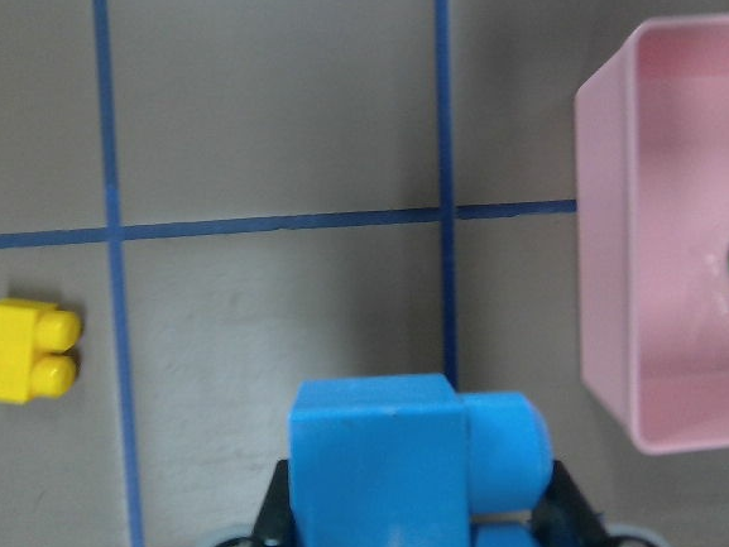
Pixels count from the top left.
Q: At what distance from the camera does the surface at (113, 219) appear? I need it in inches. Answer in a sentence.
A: It's about 16.8 inches away.
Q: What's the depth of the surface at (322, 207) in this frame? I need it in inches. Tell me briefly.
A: 16.8 inches, roughly.
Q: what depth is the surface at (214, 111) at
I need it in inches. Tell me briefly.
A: Maybe 16.6 inches.
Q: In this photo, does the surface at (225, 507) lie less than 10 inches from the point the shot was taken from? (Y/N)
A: N.
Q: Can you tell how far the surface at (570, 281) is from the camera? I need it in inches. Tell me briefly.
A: 17.1 inches or so.
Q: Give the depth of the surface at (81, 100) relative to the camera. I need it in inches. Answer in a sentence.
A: Its depth is about 16.5 inches.
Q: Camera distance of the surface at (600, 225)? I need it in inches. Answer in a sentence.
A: I'd estimate 15.2 inches.
